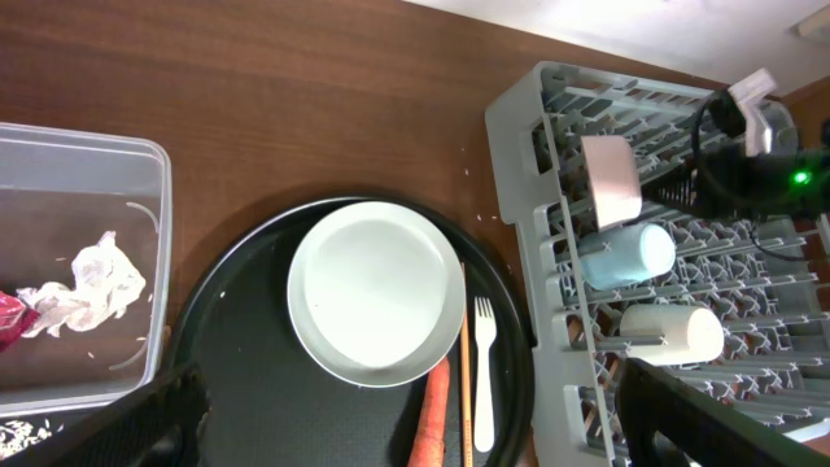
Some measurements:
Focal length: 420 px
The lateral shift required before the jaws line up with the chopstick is 2 inches to the right.
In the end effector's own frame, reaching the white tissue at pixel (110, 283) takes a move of 10 inches to the left, 5 inches down and 9 inches forward.
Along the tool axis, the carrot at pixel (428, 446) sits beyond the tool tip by 8 inches.
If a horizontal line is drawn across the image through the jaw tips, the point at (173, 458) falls below it.
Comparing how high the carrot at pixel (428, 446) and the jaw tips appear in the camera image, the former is lower.
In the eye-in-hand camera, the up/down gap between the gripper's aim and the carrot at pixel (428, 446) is 11 inches down.
